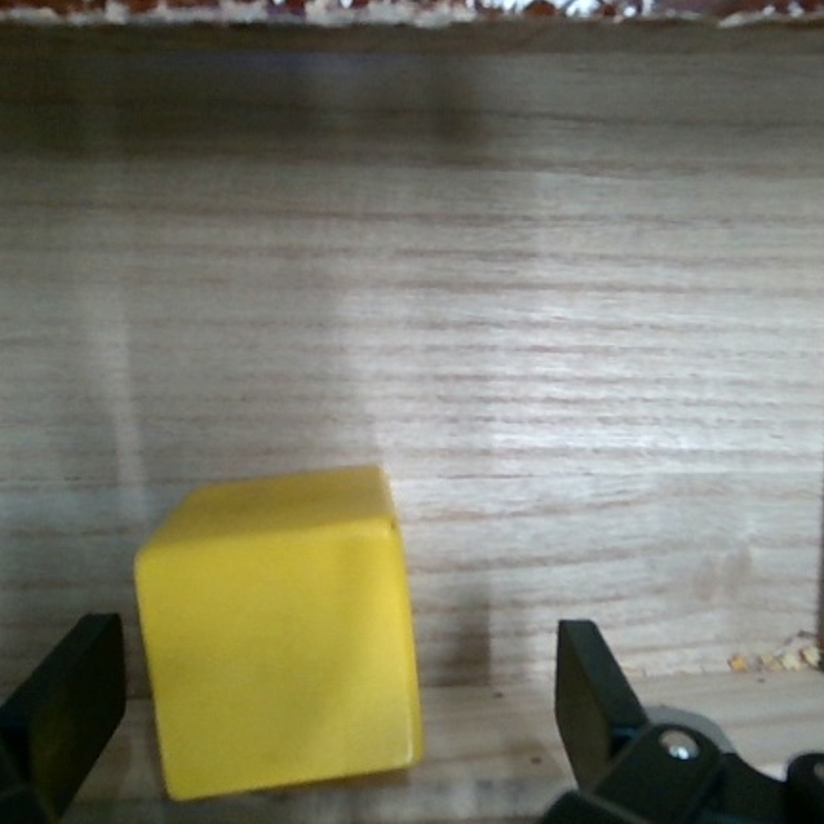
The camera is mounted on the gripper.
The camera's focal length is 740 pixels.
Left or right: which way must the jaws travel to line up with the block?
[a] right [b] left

b

